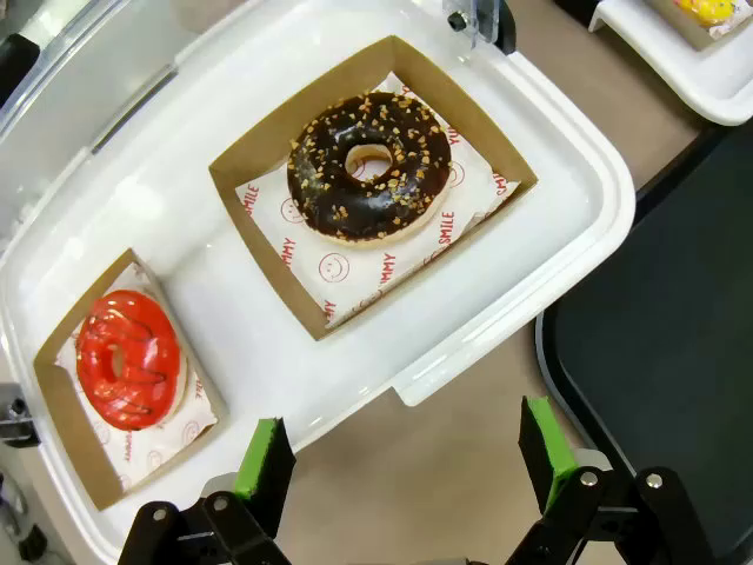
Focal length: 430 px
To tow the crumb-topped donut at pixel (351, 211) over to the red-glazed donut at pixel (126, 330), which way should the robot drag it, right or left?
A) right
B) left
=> B)
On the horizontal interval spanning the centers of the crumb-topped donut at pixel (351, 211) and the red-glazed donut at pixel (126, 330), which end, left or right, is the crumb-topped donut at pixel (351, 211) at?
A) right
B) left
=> A)
